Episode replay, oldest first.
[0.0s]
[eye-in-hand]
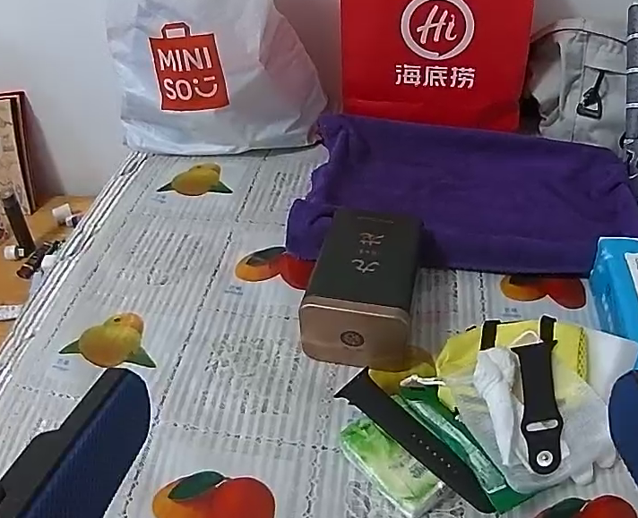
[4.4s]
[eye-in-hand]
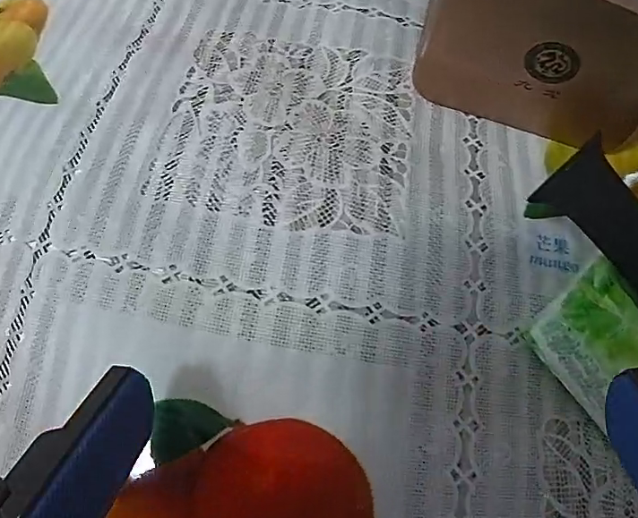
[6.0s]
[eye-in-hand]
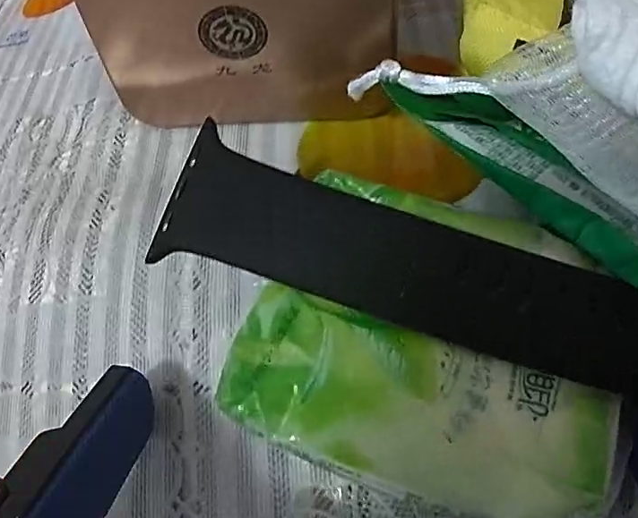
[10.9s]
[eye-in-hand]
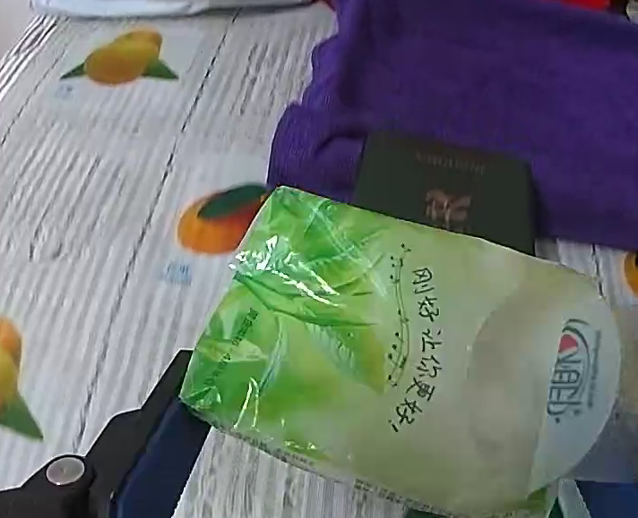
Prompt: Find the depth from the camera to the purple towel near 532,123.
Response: Roughly 0.335 meters

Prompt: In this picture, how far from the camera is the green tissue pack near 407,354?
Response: Roughly 0.078 meters

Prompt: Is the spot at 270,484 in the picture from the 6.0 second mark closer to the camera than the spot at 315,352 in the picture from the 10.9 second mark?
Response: Nope

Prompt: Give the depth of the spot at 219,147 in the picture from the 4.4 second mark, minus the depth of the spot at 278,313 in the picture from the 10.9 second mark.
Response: 0.075 meters

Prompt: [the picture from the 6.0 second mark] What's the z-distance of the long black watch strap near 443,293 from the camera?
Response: Roughly 0.098 meters

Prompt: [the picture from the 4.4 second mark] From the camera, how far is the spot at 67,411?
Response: Roughly 0.127 meters

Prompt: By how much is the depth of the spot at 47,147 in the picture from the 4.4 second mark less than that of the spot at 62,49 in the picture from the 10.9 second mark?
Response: 0.210 meters

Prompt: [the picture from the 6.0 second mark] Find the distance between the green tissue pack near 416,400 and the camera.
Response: Roughly 0.092 meters

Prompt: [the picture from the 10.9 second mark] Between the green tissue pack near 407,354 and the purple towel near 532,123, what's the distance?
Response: Roughly 0.305 meters

